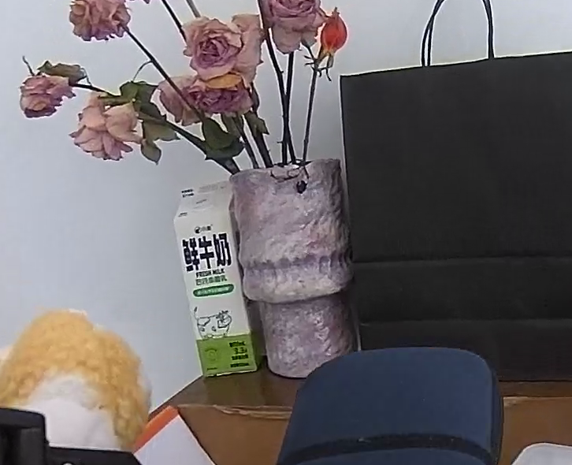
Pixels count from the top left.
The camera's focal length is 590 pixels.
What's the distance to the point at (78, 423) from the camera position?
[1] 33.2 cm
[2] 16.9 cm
2
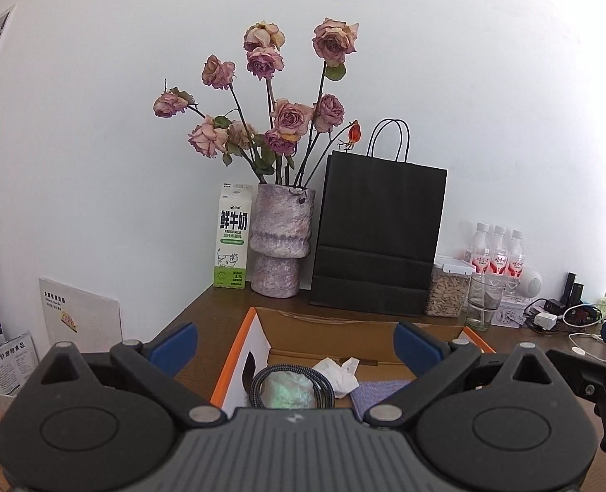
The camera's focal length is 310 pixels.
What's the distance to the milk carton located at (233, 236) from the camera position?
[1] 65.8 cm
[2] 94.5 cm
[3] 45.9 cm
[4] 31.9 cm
1
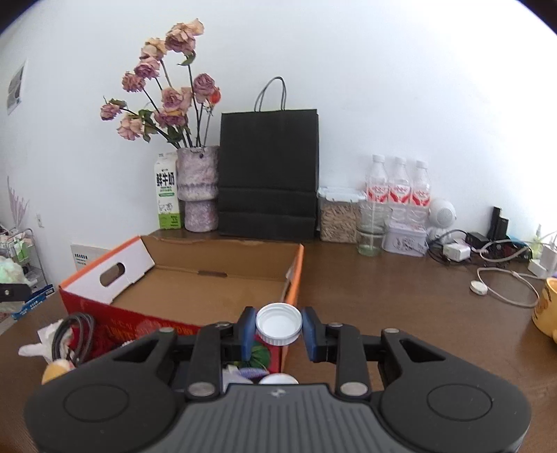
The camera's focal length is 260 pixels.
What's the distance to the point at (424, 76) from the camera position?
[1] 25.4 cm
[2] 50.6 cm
2
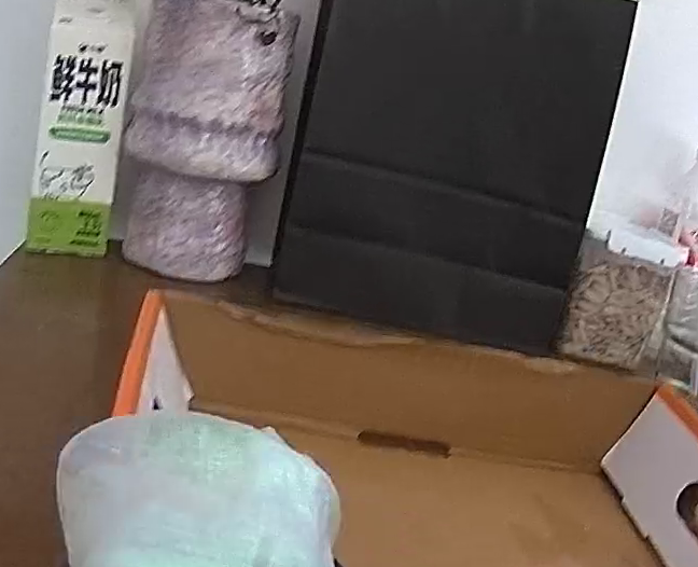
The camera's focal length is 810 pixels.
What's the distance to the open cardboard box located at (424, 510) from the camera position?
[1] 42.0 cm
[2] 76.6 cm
1
